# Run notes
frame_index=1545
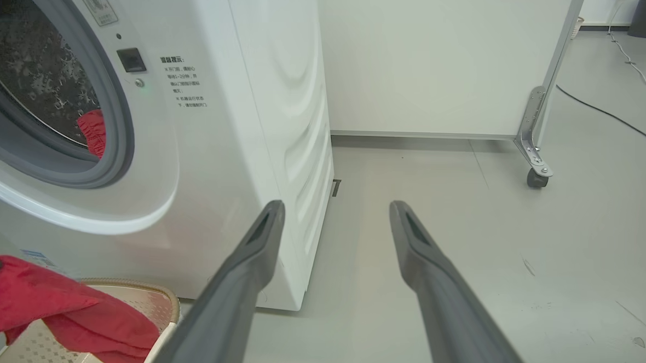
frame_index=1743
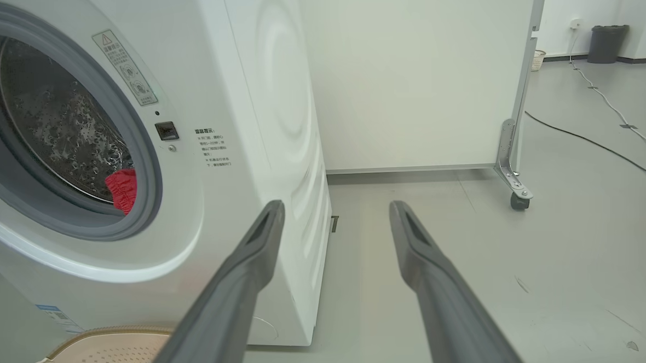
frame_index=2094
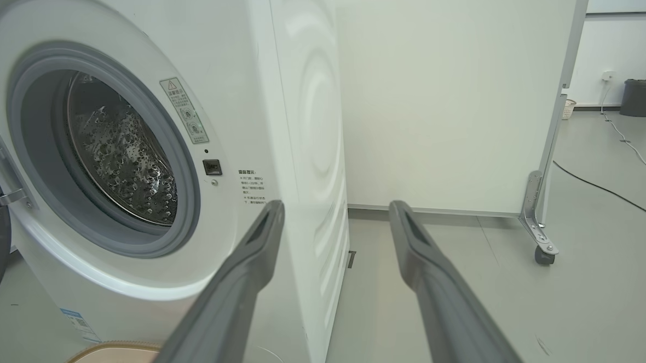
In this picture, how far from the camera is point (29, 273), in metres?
0.882 metres
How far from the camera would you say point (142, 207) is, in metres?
0.549 metres
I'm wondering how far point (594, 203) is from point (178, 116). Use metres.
1.457 metres
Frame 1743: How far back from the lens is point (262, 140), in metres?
0.347 metres
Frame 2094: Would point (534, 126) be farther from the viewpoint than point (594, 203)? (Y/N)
N
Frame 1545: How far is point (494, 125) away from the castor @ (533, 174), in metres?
0.188 metres
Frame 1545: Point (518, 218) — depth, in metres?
0.659 metres
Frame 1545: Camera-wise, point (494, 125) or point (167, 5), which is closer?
point (167, 5)
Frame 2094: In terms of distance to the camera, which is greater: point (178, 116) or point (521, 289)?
point (521, 289)
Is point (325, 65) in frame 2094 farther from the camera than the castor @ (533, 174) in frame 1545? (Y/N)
N
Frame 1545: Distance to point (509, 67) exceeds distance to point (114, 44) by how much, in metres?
0.471 metres
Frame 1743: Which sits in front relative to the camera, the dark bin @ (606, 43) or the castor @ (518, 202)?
the castor
